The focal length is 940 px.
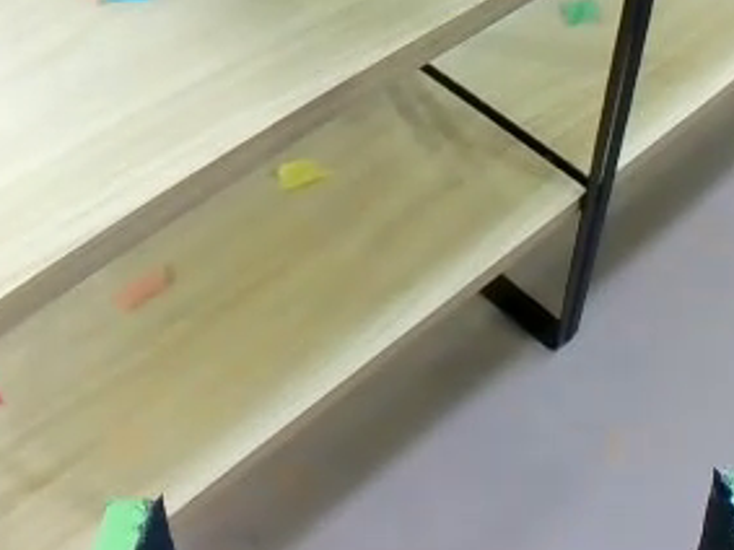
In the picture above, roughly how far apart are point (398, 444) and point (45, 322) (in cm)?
24.2

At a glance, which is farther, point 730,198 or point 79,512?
point 730,198

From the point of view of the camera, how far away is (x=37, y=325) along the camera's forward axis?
1.524 feet

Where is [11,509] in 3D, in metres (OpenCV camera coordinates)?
(-0.165, 0.108, 0.407)

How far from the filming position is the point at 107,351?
45.5 cm

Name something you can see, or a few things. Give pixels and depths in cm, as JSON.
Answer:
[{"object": "shelves", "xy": [76, 102], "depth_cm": 30.4}]

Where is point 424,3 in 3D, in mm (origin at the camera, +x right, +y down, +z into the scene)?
(20, -97, 329)

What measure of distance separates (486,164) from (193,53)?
0.24m

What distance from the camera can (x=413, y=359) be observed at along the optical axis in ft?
2.08

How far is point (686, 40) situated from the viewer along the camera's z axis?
58.9 cm

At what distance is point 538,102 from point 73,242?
354mm

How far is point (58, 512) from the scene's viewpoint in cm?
40.5

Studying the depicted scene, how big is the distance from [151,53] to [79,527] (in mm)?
214

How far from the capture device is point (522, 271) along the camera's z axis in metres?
0.68

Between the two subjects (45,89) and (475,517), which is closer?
(45,89)

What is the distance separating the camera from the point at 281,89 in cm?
30.4

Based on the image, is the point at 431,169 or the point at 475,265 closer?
the point at 475,265

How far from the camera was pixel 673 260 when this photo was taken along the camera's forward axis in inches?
26.62
